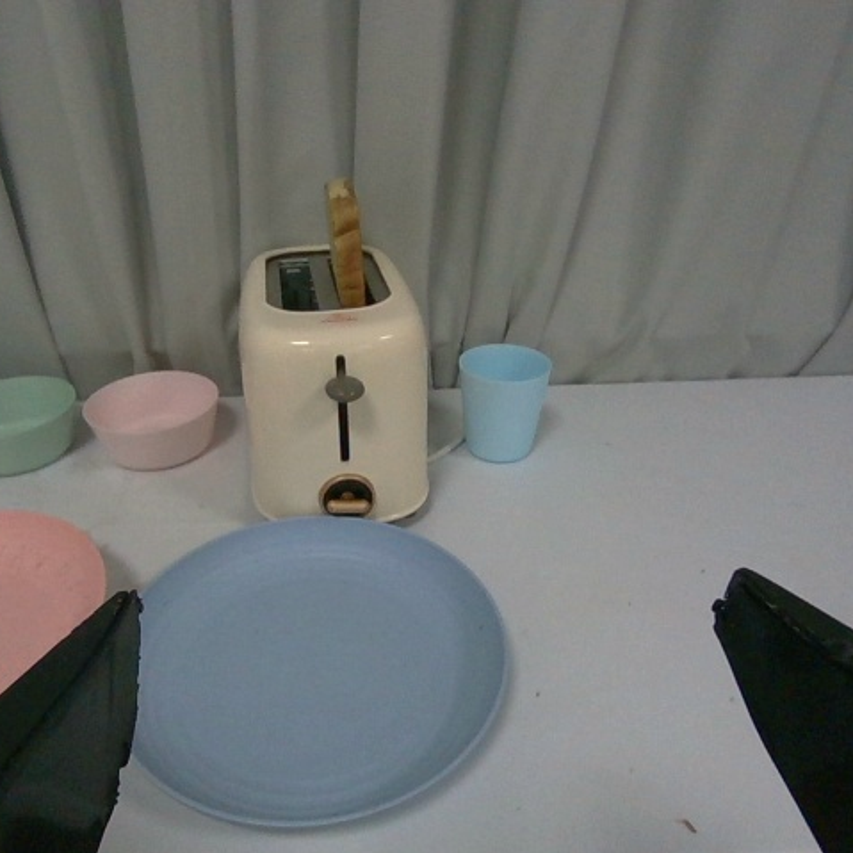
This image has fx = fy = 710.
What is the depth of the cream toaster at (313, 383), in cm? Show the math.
Physical size ≈ 12.9 cm
Edges: (243, 383), (428, 383)
Apparent size = 428 - 243 = 185 px
Depth = focal length · physical size / apparent size = 710 · 12.9 / 185 = 49.5 cm
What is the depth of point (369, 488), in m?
0.50
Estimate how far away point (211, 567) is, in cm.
48.1
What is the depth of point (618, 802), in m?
0.35
